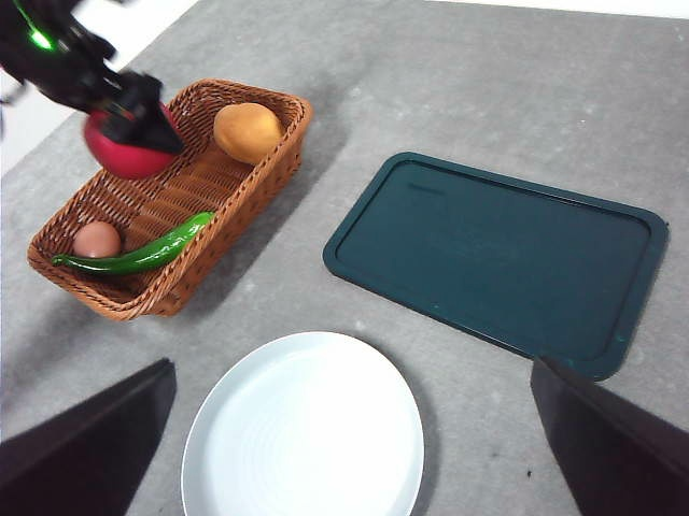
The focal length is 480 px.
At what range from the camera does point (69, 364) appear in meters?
0.475

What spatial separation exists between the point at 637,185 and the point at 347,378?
30.7 cm

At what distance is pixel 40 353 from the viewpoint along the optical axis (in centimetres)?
49.3

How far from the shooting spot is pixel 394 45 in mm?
643

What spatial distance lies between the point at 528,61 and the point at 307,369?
1.403 ft

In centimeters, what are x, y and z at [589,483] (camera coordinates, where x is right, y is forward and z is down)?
(4.7, 9.7, 4.5)

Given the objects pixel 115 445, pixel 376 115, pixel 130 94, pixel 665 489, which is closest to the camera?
pixel 665 489

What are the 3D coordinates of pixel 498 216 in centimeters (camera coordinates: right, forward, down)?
(13.4, 44.6, -3.7)

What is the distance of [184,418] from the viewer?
0.413 m

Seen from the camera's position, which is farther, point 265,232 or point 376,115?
point 376,115

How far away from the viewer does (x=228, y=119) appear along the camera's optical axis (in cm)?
51.4

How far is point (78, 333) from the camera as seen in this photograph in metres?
0.495

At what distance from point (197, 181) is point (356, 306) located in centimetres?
26.8

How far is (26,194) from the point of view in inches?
25.85

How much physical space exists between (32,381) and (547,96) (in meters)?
0.600

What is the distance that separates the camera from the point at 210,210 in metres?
0.539

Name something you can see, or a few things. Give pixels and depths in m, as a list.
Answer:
- egg (98,240): 0.499 m
- plate (304,431): 0.377 m
- tomato (127,152): 0.419 m
- basket (258,172): 0.468 m
- green pepper (141,253): 0.482 m

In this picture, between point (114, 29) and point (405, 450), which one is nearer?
point (405, 450)
